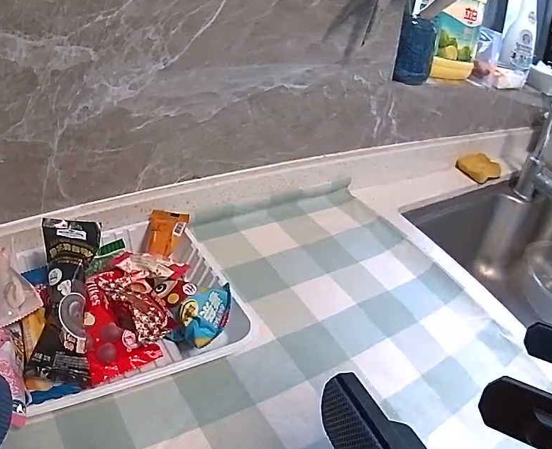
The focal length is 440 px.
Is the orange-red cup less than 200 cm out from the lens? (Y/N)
There isn't an orange-red cup in this view.
Measure the straight-line distance from the blue packet @ (x=208, y=312) to the spot at (x=184, y=383). Answer in centimetres. Answer in a sentence.
The actual distance between the blue packet @ (x=208, y=312) and the spot at (x=184, y=383) is close to 6.8 cm.
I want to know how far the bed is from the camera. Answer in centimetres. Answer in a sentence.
I can't see the bed here.
Where in the image do you see the yellow sponge, and how far from the camera (in centimetres)?
(x=477, y=167), 100.4 cm
is there a steel sink here
(Y/N)
Y
